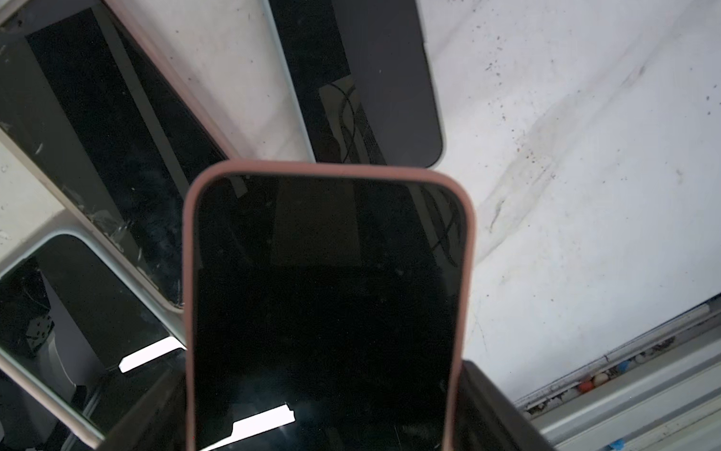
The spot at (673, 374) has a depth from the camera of 29 centimetres.
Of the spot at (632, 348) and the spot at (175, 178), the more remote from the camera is the spot at (632, 348).
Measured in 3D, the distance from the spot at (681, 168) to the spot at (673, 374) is 15 centimetres.
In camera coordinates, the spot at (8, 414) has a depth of 16 centimetres.
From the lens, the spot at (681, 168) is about 24 centimetres away.
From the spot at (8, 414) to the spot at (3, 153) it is 13 centimetres.
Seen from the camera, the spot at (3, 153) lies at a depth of 13 centimetres.
